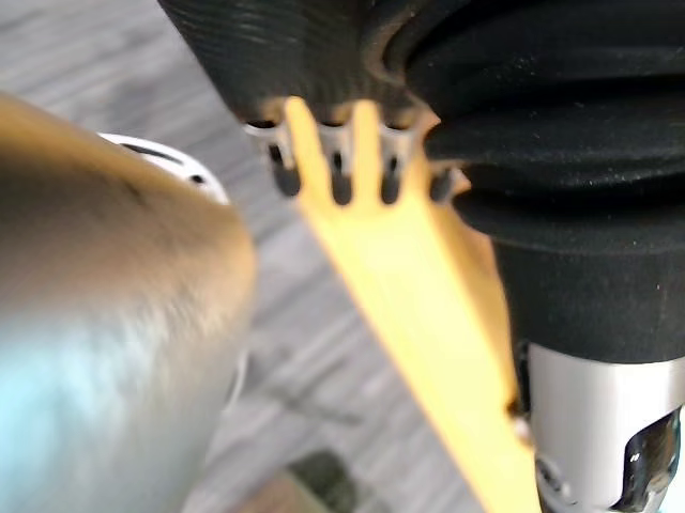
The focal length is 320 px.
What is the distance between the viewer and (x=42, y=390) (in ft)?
0.214

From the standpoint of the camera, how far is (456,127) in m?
0.070

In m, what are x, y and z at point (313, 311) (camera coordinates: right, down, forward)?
(-0.075, 0.084, 0.620)

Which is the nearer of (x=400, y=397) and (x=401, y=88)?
(x=401, y=88)

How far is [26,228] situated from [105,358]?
0.034 metres

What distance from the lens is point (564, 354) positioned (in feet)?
0.291

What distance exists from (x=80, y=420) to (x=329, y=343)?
0.586 metres

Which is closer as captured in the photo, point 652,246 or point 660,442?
point 652,246

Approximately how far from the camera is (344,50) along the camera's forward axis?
0.083 metres

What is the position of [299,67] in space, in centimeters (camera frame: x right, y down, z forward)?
(-1.5, -5.5, 9.0)

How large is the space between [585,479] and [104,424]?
13.5 centimetres

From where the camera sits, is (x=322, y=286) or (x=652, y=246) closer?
(x=652, y=246)

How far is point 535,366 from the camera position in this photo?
3.90 inches

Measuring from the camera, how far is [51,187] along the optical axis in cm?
7.8

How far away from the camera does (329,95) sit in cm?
10.2

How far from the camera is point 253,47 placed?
0.083 m

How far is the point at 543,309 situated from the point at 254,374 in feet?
1.899
